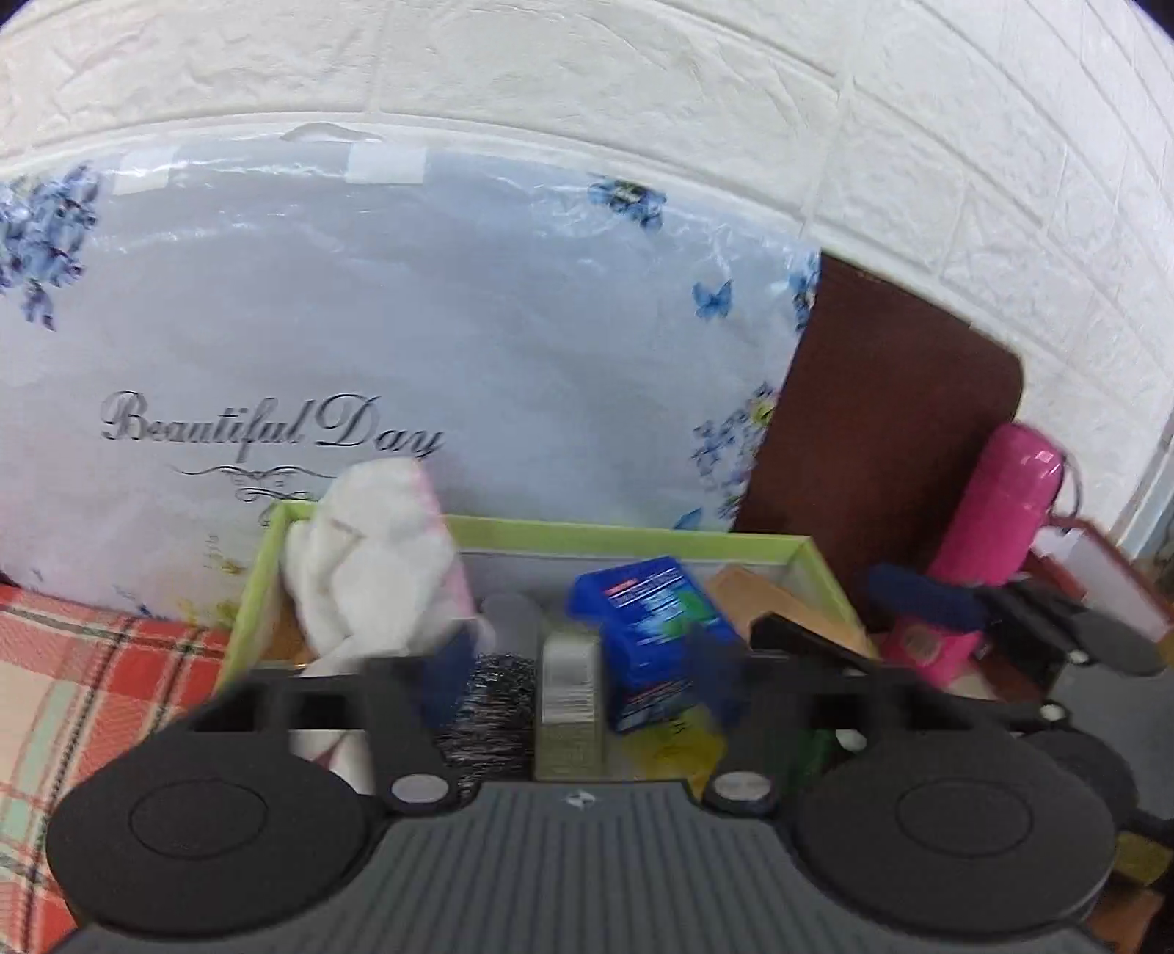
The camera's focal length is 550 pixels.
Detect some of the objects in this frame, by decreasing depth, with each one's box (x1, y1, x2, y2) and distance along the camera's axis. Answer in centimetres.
1. green storage box: [220, 501, 859, 685], 26.7 cm
2. brown board: [736, 255, 1023, 619], 26.5 cm
3. pink bottle: [883, 423, 1064, 688], 26.2 cm
4. yellow packet: [619, 706, 725, 799], 22.6 cm
5. blue box: [567, 557, 740, 732], 21.0 cm
6. white cloth: [283, 459, 473, 675], 17.7 cm

